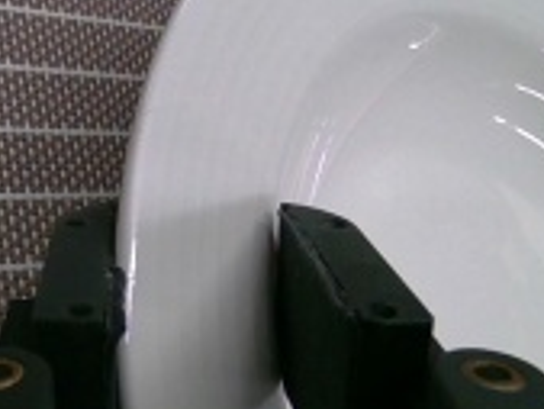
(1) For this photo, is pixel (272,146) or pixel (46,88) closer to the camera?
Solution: pixel (272,146)
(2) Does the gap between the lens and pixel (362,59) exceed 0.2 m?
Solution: no
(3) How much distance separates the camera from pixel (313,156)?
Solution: approx. 0.132 m
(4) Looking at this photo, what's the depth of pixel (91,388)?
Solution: approx. 0.073 m
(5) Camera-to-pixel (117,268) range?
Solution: approx. 0.082 m
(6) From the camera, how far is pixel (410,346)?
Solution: approx. 0.075 m
